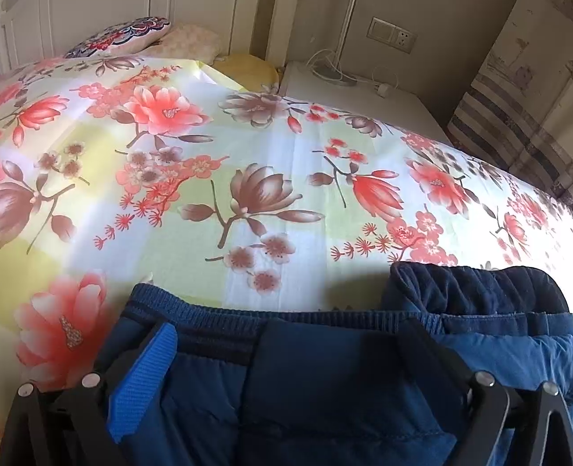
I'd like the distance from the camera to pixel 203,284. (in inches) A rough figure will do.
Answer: Somewhere near 6 in.
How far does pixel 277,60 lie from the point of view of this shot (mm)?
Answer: Estimated at 822 mm.
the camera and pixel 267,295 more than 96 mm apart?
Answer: yes
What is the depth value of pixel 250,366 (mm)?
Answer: I'd estimate 107 mm.
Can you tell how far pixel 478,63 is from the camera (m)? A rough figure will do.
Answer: Estimated at 0.73 m.
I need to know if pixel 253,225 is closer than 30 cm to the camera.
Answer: yes
